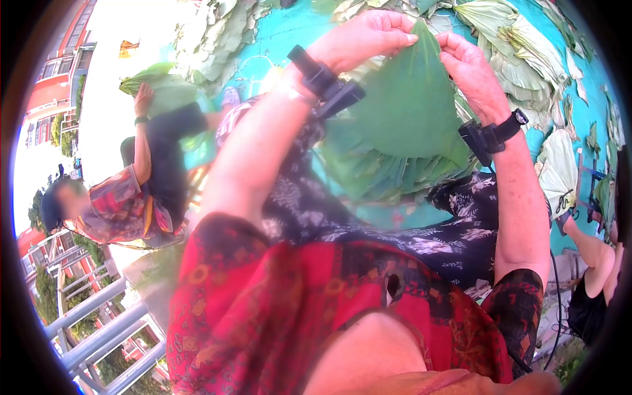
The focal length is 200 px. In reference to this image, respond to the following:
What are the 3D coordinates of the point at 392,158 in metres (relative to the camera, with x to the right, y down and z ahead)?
(0.217, -0.120, 0.603)

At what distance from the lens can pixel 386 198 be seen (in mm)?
675

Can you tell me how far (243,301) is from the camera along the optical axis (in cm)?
12.6

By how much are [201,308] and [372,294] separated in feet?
0.56

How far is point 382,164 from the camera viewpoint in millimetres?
628

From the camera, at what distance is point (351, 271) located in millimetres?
216

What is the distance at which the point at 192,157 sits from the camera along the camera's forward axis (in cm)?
97.6

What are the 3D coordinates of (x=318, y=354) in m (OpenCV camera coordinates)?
(-0.004, 0.130, 0.130)

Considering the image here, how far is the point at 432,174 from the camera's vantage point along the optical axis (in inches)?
22.69

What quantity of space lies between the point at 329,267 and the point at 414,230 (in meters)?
0.24

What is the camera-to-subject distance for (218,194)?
23.7 centimetres

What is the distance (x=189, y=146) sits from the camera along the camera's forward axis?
930mm

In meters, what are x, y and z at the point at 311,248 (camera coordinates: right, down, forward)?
(-0.016, 0.068, 0.258)

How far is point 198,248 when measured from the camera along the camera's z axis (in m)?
0.18

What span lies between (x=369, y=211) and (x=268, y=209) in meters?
0.46
